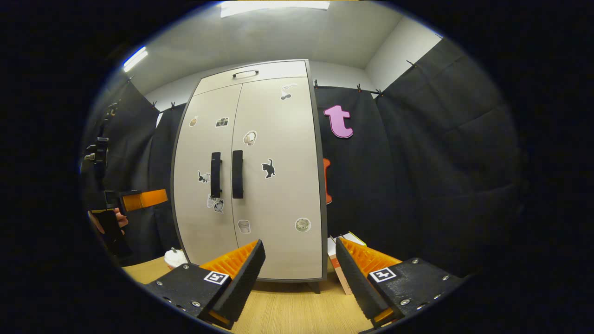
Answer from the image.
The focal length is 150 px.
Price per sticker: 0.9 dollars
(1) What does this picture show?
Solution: A wide-angle view from a gripper shows a pale cabinet with black handles and stickers, standing in front of black curtains on a light wood surface.
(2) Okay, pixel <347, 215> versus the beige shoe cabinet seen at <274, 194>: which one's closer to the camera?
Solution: beige shoe cabinet seen at <274, 194>
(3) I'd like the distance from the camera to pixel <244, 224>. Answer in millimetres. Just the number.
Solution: 393
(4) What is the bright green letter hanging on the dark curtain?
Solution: The letter hanging on the curtain is pink or purple rather than green, and it looks like a lowercase t.
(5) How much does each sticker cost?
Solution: Each sticker costs 0.9 dollars.
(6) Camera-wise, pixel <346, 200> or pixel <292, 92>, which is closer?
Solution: pixel <292, 92>
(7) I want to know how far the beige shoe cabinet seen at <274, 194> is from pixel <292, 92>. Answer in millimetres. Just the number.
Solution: 399
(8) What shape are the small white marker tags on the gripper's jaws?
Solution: The marker tags are square.
